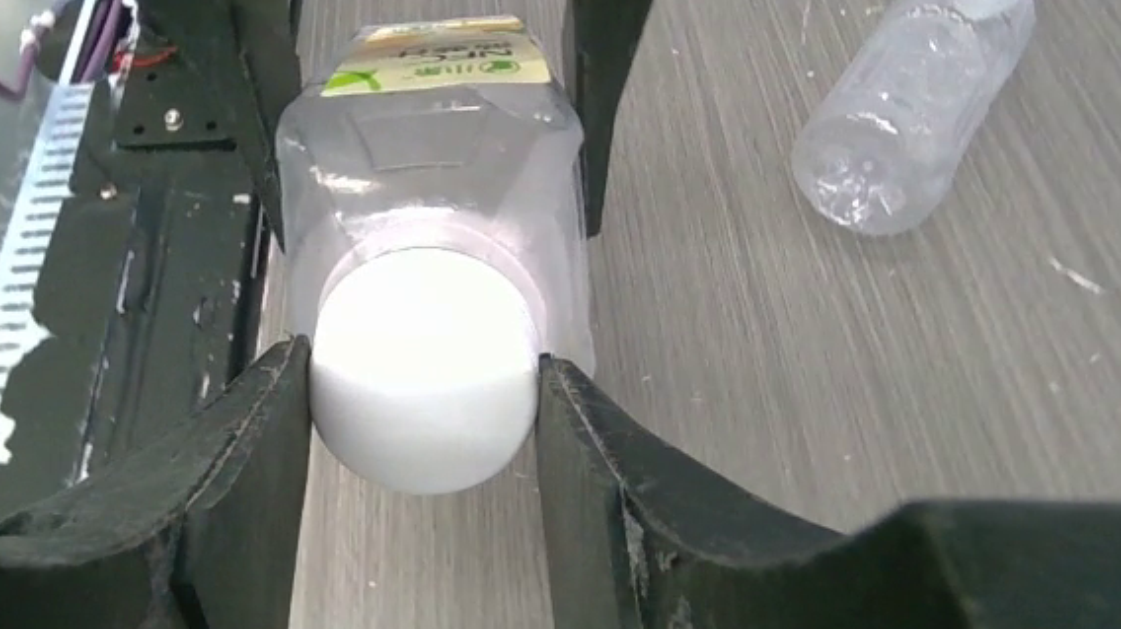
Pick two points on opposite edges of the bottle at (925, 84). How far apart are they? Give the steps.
Physical size ≈ 5.9 cm
Edge pixels: (867, 43), (979, 123)
Size in pixels = √((979 - 867)² + (123 - 43)²) = 138 px
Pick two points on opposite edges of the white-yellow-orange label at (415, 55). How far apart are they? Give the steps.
Physical size ≈ 4.6 cm
Edge pixels: (346, 60), (537, 48)
Size in pixels = √((537 - 346)² + (60 - 48)²) = 191 px
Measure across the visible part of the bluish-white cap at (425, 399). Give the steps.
Physical size ≈ 4.2 cm
Edge pixels: (425, 249), (425, 493)
Size in pixels = 493 - 249 = 244 px
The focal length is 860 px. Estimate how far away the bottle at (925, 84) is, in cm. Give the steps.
Distance from the camera = focal length · physical size / size in pixels = 860 · 5.9 / 138 = 36.8 cm
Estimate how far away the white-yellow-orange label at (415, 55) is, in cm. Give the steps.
Distance from the camera = focal length · physical size / size in pixels = 860 · 4.6 / 191 = 20.7 cm
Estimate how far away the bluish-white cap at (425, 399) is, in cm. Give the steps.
Distance from the camera = focal length · physical size / size in pixels = 860 · 4.2 / 244 = 14.8 cm
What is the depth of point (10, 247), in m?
0.432
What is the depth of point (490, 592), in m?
0.328
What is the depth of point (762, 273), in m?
0.395
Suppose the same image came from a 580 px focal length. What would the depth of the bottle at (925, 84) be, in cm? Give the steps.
Distance from the camera = focal length · physical size / size in pixels = 580 · 5.9 / 138 = 24.8 cm
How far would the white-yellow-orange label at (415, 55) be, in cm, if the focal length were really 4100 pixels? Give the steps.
Distance from the camera = focal length · physical size / size in pixels = 4100 · 4.6 / 191 = 98.7 cm
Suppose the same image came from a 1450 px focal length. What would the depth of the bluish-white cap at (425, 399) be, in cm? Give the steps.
Distance from the camera = focal length · physical size / size in pixels = 1450 · 4.2 / 244 = 25.0 cm
